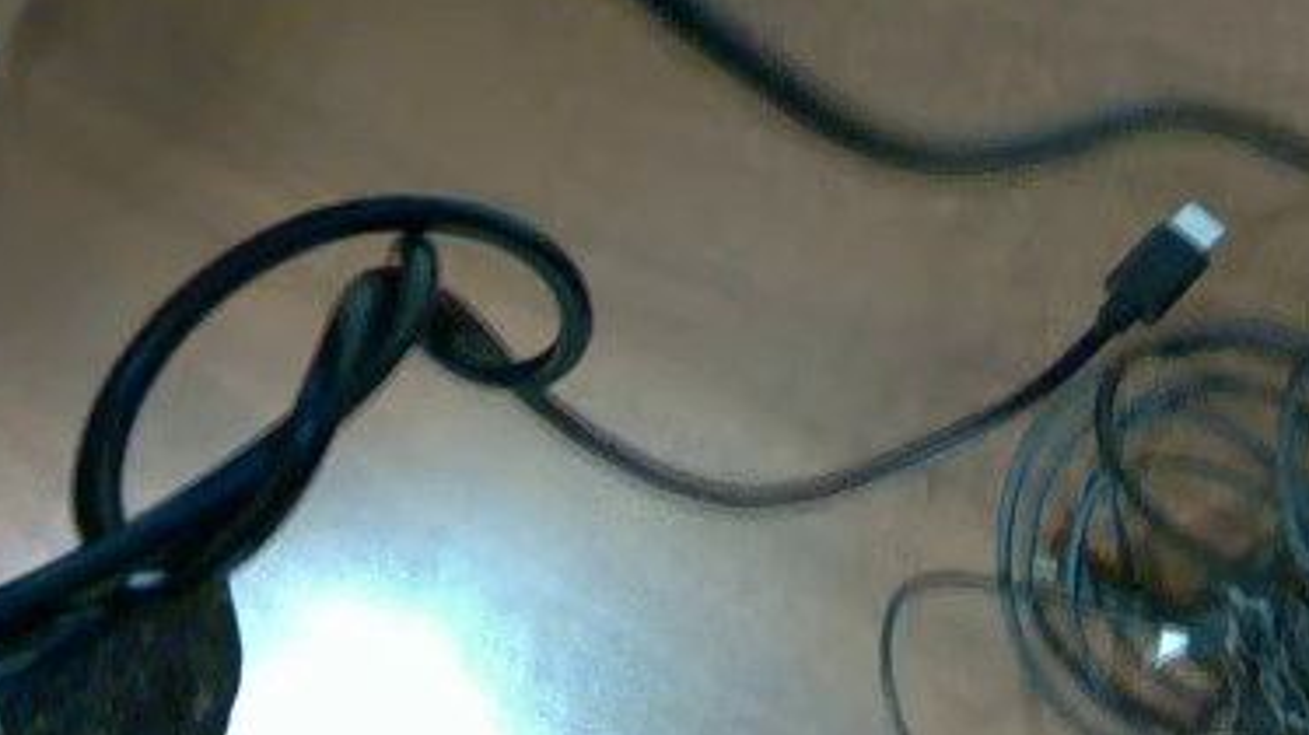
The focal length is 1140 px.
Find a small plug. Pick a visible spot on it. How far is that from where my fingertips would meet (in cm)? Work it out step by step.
Where the fingertips would meet: at (747, 620), depth ≈ 9.5 cm
Small plug: at (1167, 257), depth ≈ 37.5 cm
Ahead = object depth − fingertip depth = 37.5 − 9.5 = 28.0 cm
Right of the fingertips ≈ 13.8 cm
Down from the fingertips ≈ -1.7 cm
Distance = √(ahead² + right² + down²) = √(28.0² + 13.8² + (-1.7)²) = 31.3 cm
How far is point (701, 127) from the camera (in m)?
0.477
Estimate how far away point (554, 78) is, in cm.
52.3
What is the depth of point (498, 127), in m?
0.532
